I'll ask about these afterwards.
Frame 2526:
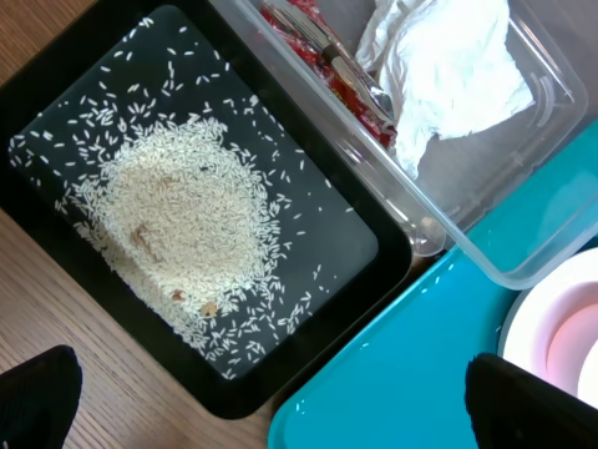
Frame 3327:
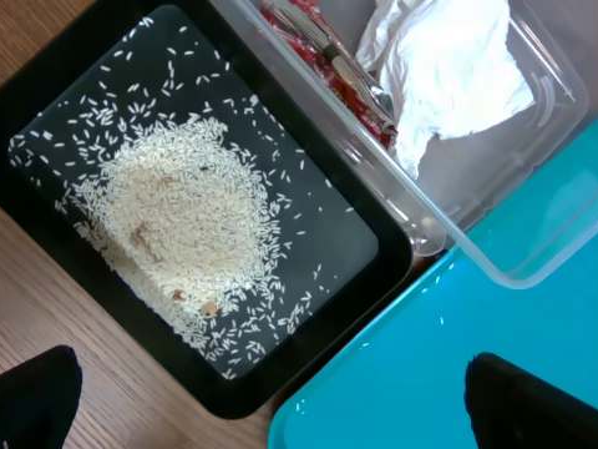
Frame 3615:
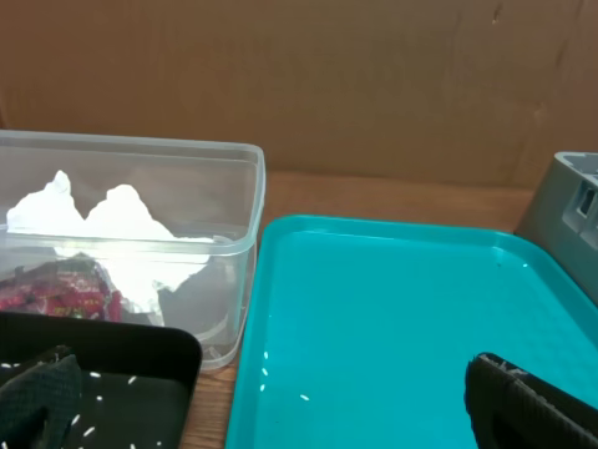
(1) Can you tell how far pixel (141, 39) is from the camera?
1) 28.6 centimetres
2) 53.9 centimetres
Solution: 2
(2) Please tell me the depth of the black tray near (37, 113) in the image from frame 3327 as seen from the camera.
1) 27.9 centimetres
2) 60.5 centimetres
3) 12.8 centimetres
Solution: 1
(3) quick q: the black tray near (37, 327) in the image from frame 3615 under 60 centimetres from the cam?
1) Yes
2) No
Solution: 1
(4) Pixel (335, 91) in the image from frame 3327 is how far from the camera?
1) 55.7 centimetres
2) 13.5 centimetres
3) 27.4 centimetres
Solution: 3
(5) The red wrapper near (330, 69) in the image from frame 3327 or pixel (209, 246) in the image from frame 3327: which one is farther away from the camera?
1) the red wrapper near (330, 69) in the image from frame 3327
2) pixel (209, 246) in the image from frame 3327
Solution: 2
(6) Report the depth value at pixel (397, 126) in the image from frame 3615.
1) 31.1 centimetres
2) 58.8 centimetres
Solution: 2
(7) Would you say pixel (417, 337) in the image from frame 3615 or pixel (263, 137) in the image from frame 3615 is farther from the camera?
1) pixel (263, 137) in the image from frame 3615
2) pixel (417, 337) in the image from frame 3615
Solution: 1
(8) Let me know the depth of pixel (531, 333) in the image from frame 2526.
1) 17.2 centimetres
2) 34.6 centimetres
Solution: 2
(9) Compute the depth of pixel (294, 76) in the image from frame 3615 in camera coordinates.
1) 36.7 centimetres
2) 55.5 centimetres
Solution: 2
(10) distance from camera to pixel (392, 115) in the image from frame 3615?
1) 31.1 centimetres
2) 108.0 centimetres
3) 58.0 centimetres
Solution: 3
